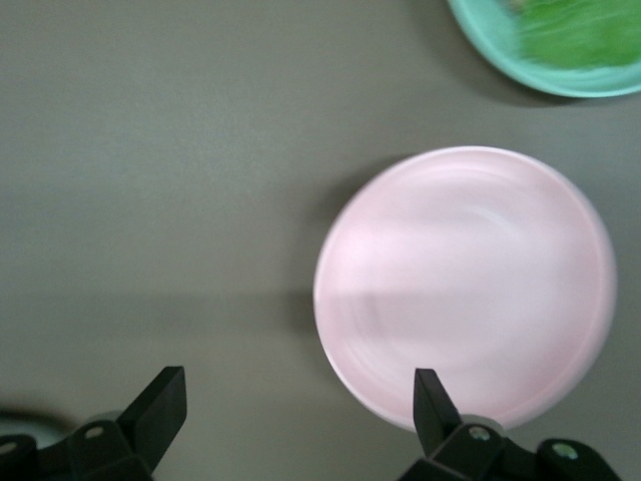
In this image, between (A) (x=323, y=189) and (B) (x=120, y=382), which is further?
(B) (x=120, y=382)

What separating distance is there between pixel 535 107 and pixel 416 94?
80mm

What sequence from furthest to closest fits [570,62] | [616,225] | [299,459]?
[299,459] > [616,225] > [570,62]

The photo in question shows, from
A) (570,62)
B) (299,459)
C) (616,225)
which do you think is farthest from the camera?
(299,459)

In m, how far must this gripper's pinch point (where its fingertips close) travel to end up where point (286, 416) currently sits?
0.147

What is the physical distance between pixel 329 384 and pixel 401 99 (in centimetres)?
20.8

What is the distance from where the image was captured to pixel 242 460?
0.300 metres

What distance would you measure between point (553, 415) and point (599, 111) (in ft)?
0.728

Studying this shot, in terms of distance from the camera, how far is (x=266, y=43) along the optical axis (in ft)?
0.820

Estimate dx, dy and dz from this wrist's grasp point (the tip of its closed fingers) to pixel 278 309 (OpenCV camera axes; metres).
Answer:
(-0.022, -0.016, 0.115)

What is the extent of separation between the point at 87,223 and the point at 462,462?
274 mm

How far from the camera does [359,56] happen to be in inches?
9.89

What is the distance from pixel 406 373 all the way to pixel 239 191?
174mm

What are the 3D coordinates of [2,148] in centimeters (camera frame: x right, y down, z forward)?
(-21.8, -6.5, 26.1)

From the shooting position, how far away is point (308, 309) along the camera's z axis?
0.921 ft

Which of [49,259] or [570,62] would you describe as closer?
[570,62]

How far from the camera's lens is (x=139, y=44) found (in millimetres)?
250

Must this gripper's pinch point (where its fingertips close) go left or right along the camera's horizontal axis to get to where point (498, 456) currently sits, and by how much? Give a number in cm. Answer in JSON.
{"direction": "right", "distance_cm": 5.4}

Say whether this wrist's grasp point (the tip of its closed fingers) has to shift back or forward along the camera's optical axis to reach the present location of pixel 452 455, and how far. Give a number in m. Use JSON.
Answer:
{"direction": "back", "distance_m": 0.070}

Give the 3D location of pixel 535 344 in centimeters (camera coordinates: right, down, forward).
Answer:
(15.2, 7.1, 27.7)

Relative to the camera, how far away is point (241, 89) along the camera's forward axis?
0.255m

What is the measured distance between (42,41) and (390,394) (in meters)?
0.330

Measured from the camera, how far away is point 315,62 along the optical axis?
0.252 metres

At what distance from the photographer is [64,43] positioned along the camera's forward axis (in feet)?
0.821

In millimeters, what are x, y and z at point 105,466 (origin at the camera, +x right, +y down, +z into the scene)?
(-48, 49, 85)

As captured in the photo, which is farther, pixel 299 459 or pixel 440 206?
pixel 299 459

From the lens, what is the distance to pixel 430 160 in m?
0.250
